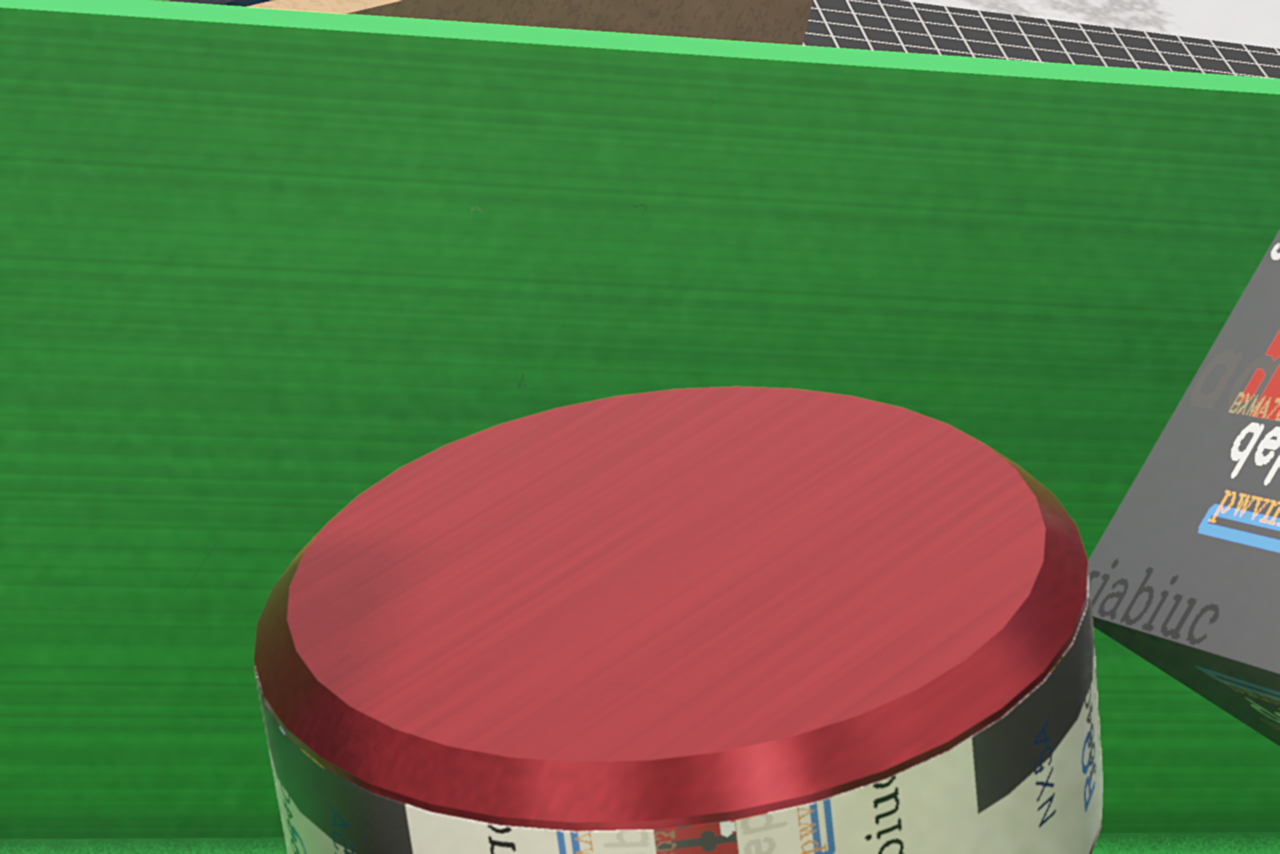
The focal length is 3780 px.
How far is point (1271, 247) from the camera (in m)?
0.448
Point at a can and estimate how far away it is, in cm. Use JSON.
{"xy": [690, 642], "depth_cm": 36.6}
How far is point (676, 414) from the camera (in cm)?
41.1
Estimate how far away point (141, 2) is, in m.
0.449
